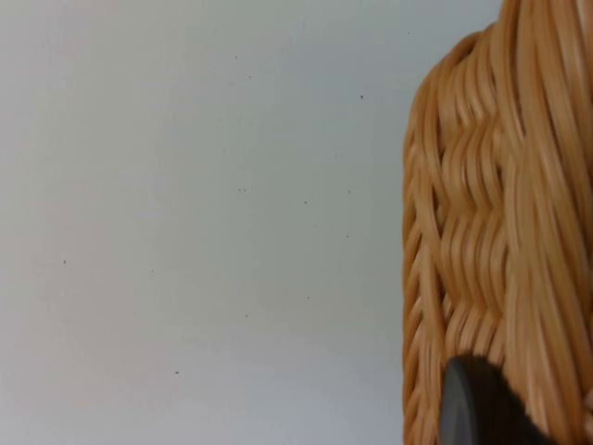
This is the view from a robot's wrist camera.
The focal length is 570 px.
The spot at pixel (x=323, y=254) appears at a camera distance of 11.8 inches.
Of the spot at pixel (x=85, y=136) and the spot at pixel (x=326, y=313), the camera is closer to the spot at pixel (x=85, y=136).
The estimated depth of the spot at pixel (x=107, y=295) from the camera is 10.0 inches.
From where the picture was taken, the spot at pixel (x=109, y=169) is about 10.1 inches away.
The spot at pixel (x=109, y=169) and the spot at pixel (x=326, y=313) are 5.1 inches apart.
